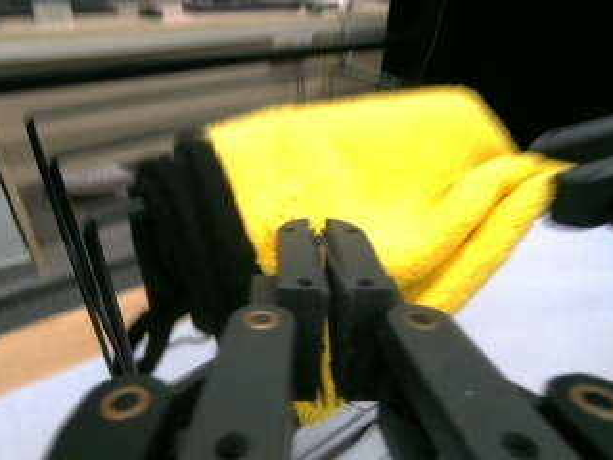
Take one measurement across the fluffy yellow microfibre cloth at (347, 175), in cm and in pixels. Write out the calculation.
Physical size ≈ 11.7 cm
Endpoints: (216, 147), (536, 217)
Size in the image = √((536 - 216)² + (217 - 147)²) = 328 px
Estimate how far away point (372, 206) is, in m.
0.171
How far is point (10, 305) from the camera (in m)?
1.294
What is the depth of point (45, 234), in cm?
159.6
